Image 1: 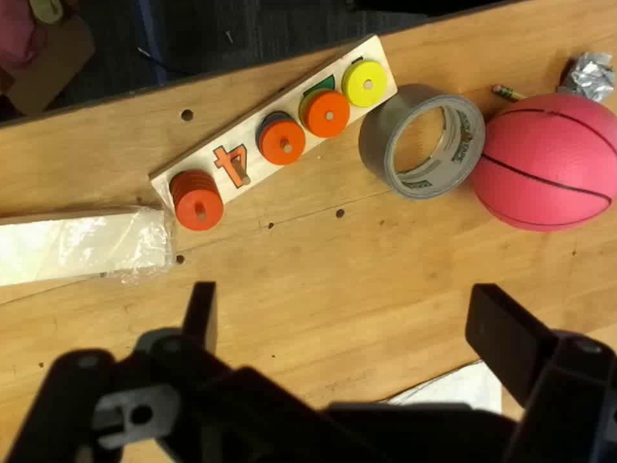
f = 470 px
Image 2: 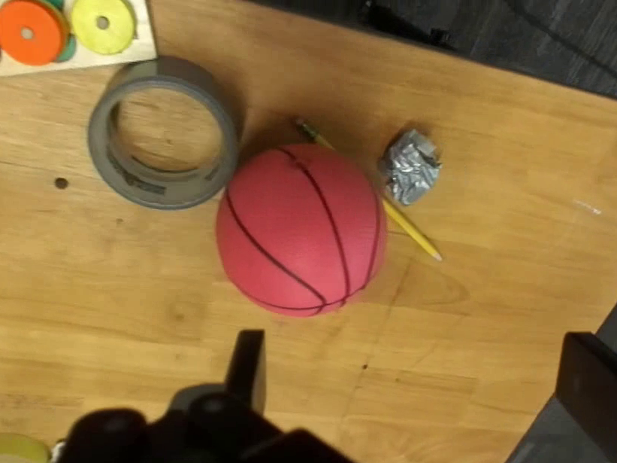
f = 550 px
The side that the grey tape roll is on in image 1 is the right.
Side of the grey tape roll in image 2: left.
